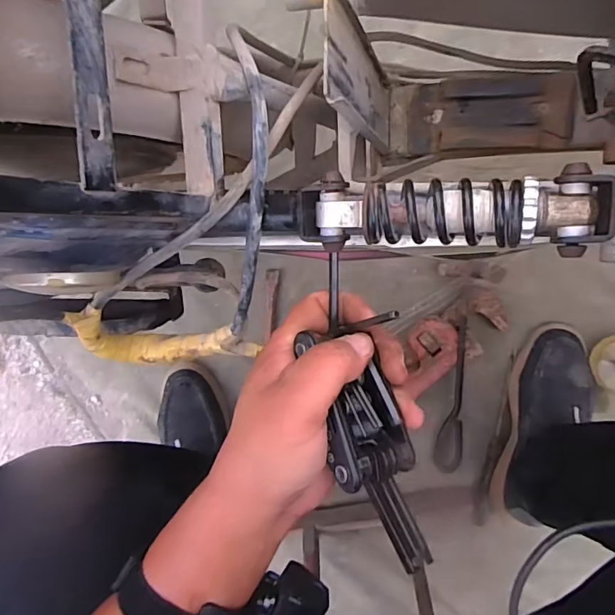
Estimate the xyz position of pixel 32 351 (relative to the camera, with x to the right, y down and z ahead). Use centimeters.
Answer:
(-43.1, 7.0, 78.8)

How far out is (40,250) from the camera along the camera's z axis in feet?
0.77

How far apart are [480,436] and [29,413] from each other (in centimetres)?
70.0

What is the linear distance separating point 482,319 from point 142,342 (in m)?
0.48

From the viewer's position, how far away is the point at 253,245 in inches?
11.43

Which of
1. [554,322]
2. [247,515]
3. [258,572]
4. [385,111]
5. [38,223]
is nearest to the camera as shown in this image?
[38,223]

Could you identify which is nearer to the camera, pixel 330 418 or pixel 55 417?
pixel 330 418

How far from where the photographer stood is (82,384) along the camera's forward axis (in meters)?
0.78

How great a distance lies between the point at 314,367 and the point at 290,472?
0.06 metres

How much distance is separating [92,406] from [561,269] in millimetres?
710

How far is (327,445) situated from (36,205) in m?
0.18

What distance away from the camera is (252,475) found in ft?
0.84

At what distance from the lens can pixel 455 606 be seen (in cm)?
70.9

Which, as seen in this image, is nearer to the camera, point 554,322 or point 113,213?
point 113,213

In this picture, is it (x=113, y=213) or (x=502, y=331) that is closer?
(x=113, y=213)

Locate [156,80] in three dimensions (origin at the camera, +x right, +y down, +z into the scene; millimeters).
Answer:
(-88, -133, 293)

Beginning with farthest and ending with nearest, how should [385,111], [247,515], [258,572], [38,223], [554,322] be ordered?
1. [554,322]
2. [385,111]
3. [258,572]
4. [247,515]
5. [38,223]

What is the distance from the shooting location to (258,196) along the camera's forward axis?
0.28m

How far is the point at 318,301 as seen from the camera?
0.977 feet

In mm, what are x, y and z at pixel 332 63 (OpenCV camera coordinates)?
(13, -132, 272)

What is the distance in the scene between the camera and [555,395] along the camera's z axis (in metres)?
0.68

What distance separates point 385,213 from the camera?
263mm

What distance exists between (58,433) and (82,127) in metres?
0.72
